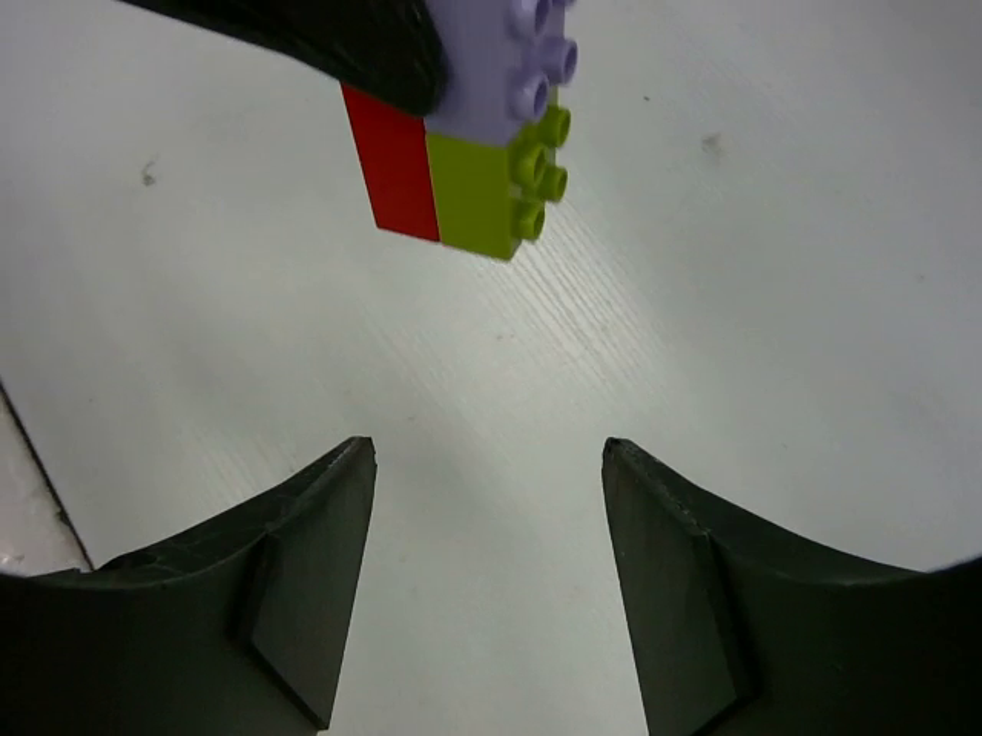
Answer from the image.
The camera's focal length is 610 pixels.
[INFO] fingertips to the lavender lego brick along approach axis (cm): 2.9
[INFO] the lime green lego at (493, 190) separation from fingertips (cm): 6.2
[INFO] side offset the lavender lego brick (cm; use signs: + is left): -0.4
